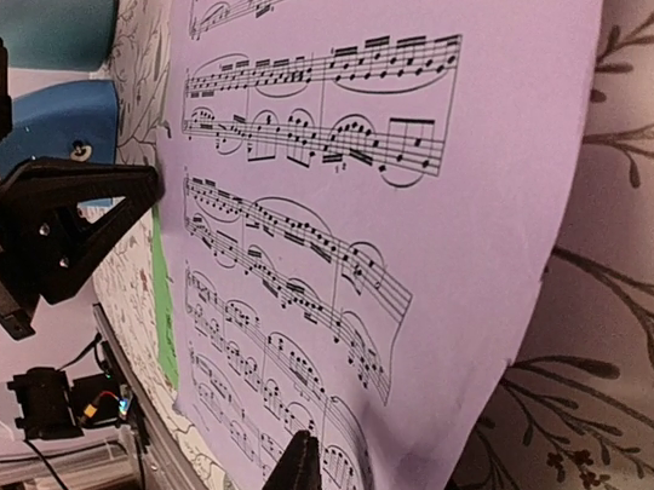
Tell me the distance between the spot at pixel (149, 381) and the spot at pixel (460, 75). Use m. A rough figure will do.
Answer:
That's roughly 0.36 m.
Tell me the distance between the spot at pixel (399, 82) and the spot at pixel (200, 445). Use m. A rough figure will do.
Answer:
That's roughly 0.25 m.
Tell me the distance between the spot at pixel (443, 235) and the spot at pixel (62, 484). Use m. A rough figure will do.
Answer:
That's roughly 0.54 m.
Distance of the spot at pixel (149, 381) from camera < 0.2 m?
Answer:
nope
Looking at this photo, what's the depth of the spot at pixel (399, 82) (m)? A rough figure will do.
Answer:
I'd say 0.08 m.
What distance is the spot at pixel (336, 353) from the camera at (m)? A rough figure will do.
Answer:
It's about 0.11 m away.
